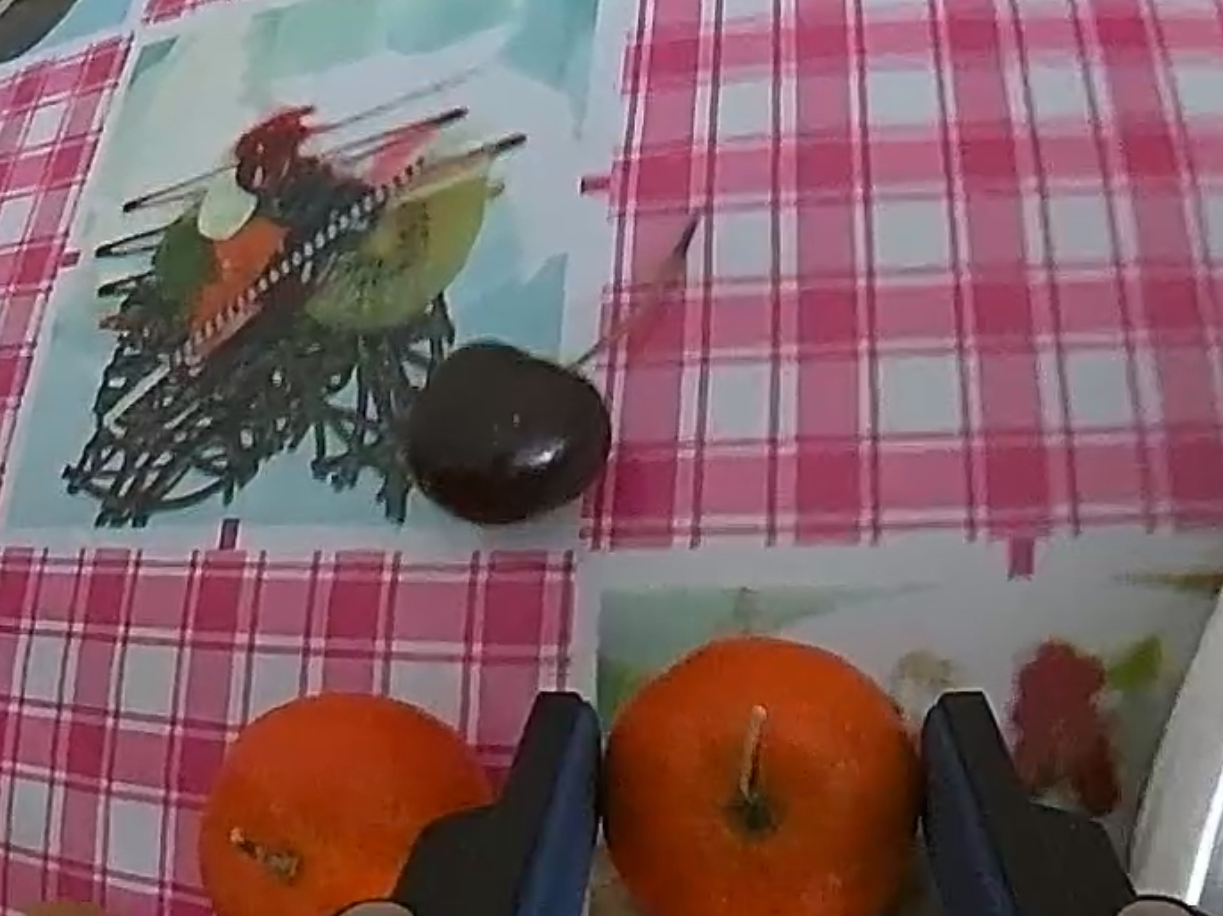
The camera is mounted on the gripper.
**Question:** Picture a shutter sliding down over the image from the top. Which gets covered first: the dark cherry at <510, 433> or the orange at <760, 824>?
**Answer:** the dark cherry

**Question:** If the arms must not cross, with one working from the image's left and the other from its right, which object goes to the right arm, the dark cherry at <510, 433> or the orange at <760, 824>?
**Answer:** the orange

**Question:** If the wrist camera were aimed at the dark cherry at <510, 433>, which way should it pan to aim at the orange at <760, 824>, left or right?
**Answer:** right

